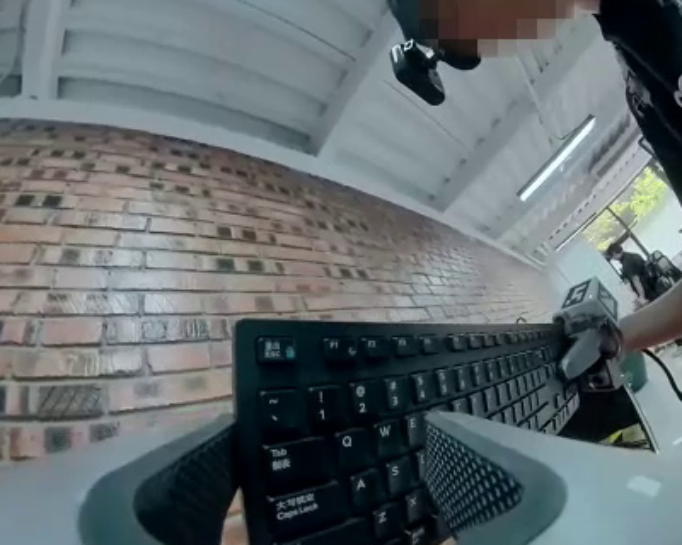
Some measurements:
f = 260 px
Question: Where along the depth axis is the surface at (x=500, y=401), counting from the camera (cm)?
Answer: 15.7 cm

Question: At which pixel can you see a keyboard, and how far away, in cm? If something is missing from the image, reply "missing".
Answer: (x=338, y=458), 8.8 cm

